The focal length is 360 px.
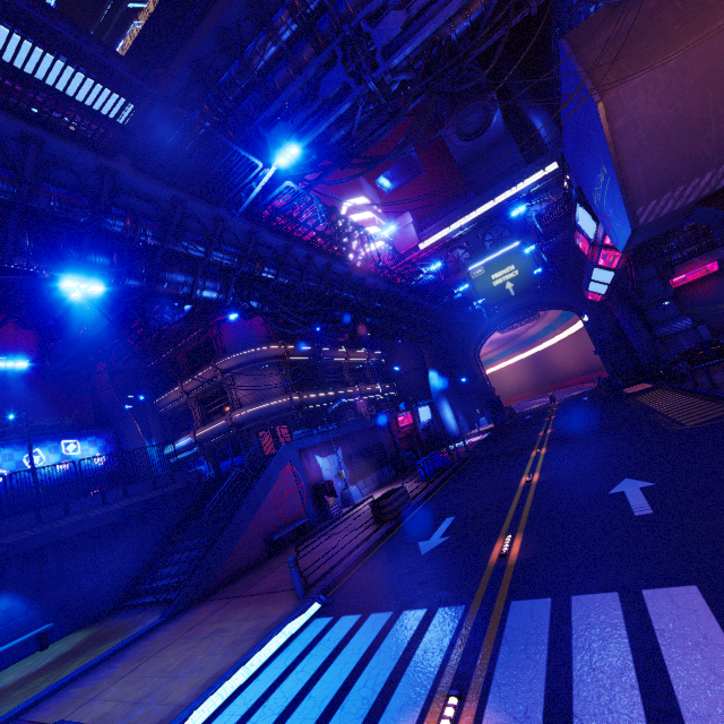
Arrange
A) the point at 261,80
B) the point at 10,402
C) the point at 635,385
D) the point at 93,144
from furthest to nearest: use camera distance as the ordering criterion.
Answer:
1. the point at 635,385
2. the point at 10,402
3. the point at 261,80
4. the point at 93,144

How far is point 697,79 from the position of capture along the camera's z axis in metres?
10.9

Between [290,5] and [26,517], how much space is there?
22157 millimetres

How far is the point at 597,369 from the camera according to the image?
1956 inches

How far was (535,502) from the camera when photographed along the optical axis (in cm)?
1139

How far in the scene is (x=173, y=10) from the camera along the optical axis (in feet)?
186

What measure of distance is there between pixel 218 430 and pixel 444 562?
24775 millimetres

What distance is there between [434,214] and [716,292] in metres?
35.0

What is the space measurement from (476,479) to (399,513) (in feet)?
15.6

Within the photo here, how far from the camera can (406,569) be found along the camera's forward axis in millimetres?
9828

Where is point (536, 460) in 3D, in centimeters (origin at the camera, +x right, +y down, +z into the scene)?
(818, 463, 1694)

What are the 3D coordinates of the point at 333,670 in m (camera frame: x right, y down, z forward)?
(-0.52, 5.57, 6.54)

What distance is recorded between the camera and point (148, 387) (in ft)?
114

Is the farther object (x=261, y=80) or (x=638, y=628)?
(x=261, y=80)

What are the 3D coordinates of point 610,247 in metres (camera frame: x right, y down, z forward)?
(14.58, -6.74, 21.25)

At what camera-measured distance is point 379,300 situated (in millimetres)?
24453

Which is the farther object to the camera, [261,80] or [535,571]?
[261,80]

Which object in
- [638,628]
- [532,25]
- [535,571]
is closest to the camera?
[638,628]

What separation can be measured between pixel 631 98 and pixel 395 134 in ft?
187

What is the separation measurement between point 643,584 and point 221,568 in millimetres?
13982

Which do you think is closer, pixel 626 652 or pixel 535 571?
pixel 626 652

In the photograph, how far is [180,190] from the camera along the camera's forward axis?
11.1 metres

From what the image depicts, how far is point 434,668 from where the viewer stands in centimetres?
565
